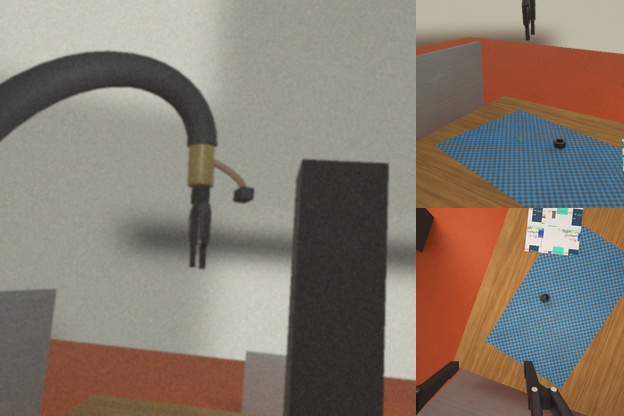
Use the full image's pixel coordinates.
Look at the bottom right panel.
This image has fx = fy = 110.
the nut at x=547, y=296 distance from lens:
16 inches
the spot at pixel x=476, y=412 depth estimate:
16 inches
range to the spot at pixel x=510, y=275:
16 inches
nearer of the spot at pixel x=557, y=214 and the spot at pixel x=449, y=350:
The spot at pixel x=557, y=214
the spot at pixel x=538, y=363 distance to camera:
17 inches
